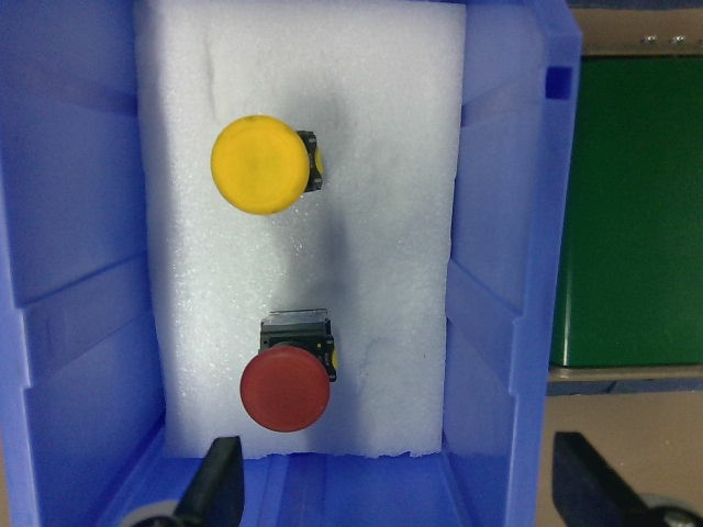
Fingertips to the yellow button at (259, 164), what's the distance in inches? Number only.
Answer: 4.5
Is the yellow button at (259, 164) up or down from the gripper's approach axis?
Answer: up
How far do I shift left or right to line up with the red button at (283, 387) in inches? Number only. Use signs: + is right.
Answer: -1.7
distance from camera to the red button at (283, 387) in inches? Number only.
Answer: 8.5
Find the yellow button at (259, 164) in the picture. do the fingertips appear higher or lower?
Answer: lower
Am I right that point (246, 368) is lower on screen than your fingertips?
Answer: no
